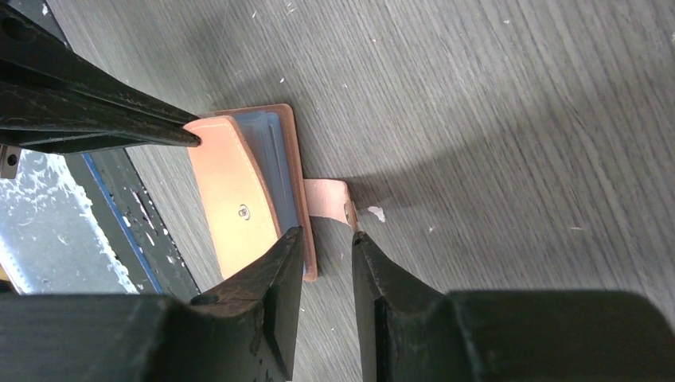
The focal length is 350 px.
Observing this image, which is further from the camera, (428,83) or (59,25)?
(59,25)

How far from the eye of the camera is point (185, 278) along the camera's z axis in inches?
11.58

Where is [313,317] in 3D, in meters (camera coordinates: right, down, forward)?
(-0.013, 0.080, 0.225)

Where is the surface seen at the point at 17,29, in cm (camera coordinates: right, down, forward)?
(-11.9, -6.2, 12.8)

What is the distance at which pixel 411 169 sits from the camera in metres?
0.155

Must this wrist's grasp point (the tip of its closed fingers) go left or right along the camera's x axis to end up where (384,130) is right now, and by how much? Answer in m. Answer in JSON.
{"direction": "right", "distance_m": 0.026}

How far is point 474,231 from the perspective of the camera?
0.491ft

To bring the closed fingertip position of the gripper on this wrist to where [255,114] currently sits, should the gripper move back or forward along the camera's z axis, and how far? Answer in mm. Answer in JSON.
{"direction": "forward", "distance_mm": 22}

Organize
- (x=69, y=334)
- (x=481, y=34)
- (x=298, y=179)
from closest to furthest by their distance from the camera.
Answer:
(x=69, y=334) < (x=481, y=34) < (x=298, y=179)

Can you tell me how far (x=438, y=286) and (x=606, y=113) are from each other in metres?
0.098

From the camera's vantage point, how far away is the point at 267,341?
0.067 meters

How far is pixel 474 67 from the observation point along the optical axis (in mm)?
128

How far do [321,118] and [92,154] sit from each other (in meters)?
0.249

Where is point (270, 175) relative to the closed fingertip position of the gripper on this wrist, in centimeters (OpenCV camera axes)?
(-2.9, -2.8, 2.5)

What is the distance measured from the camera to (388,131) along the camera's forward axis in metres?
0.155

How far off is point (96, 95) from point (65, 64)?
15 mm

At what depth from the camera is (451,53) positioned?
0.131 meters

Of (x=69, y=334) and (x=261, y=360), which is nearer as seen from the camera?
(x=69, y=334)

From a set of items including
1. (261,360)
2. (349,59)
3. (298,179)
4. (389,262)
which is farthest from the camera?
(298,179)

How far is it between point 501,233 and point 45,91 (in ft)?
0.640

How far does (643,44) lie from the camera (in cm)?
10.3

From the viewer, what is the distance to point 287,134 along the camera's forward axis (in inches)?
6.93

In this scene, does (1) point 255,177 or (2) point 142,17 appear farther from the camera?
(2) point 142,17

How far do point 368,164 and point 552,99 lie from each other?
0.255ft

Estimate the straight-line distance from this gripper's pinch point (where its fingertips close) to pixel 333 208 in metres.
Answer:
0.036

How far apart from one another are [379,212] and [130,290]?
309 mm

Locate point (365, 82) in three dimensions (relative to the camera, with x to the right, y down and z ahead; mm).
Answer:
(14, -50, 152)
